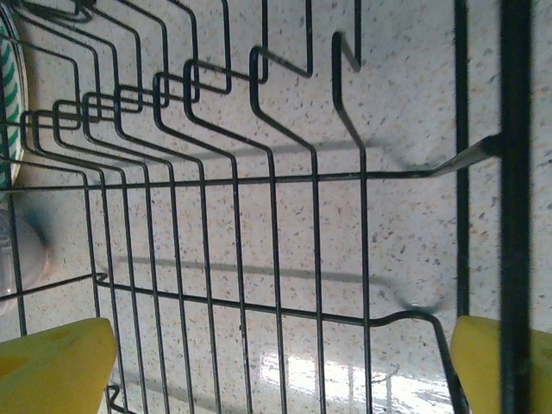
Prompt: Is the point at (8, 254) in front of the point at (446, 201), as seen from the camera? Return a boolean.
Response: false

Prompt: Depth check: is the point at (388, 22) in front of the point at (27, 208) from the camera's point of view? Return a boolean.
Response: true

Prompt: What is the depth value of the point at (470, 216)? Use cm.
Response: approx. 17cm

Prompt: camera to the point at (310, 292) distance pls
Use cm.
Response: approx. 21cm

